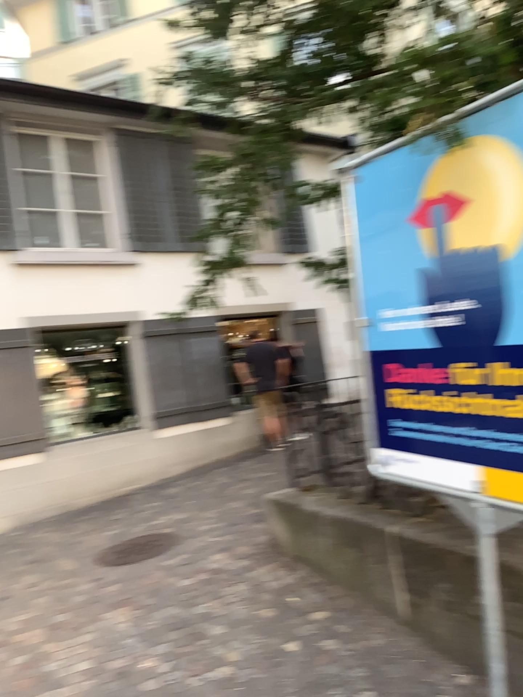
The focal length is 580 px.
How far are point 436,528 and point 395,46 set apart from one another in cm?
273

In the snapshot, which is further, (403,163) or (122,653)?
(122,653)

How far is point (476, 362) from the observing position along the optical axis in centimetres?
188

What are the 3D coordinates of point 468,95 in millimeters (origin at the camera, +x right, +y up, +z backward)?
(606, 739, -1714)

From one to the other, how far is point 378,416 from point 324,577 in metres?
1.92

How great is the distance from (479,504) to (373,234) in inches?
41.1

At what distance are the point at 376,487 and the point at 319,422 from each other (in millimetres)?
639

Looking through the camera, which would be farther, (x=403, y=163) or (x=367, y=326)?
(x=367, y=326)

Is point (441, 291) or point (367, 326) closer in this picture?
point (441, 291)

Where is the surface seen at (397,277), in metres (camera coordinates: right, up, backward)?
(0.50, 0.25, -2.16)

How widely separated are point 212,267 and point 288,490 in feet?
7.05

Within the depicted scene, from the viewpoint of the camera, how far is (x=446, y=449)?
2.04 m

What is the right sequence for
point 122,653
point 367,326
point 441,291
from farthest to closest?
1. point 122,653
2. point 367,326
3. point 441,291

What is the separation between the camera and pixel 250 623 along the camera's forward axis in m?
3.36

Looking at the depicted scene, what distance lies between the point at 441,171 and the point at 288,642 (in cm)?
251

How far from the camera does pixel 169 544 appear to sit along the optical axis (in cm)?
479

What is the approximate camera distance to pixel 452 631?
2.84m

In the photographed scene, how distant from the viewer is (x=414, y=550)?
3.01m

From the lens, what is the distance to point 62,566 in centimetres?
473

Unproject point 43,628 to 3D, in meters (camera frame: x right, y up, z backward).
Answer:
(-1.37, -1.76, -3.63)

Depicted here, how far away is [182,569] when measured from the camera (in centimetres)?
425

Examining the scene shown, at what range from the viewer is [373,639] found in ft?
9.94

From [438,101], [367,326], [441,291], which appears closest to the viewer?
[438,101]
